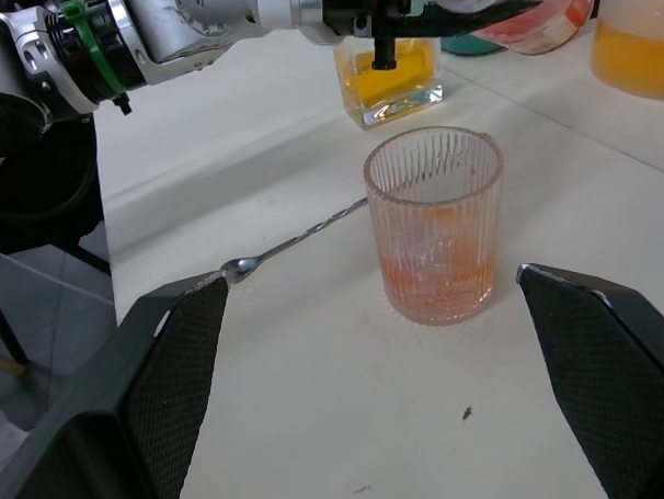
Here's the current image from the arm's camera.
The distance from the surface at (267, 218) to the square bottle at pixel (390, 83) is 17.7 cm.
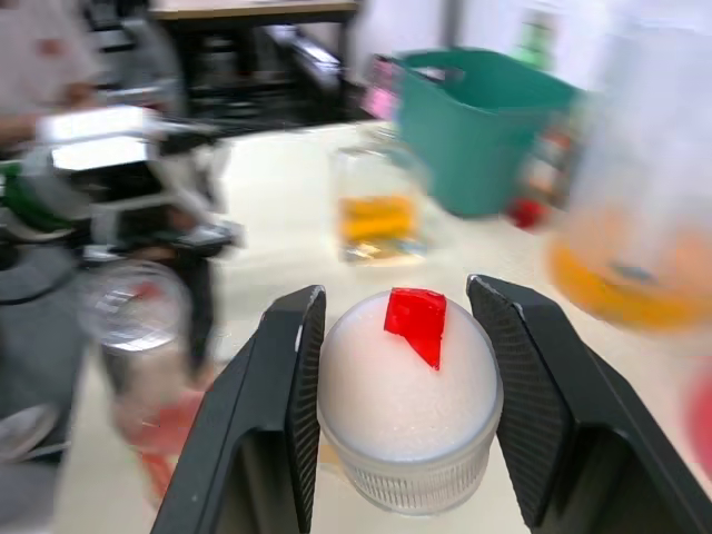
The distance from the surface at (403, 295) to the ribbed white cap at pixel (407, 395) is 1.9 cm.
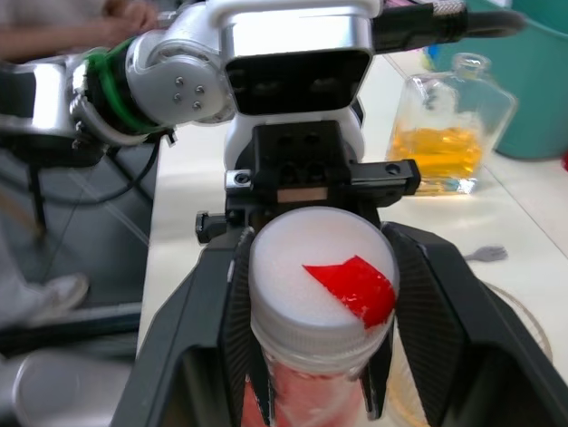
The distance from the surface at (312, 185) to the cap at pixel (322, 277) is 5.3 cm.
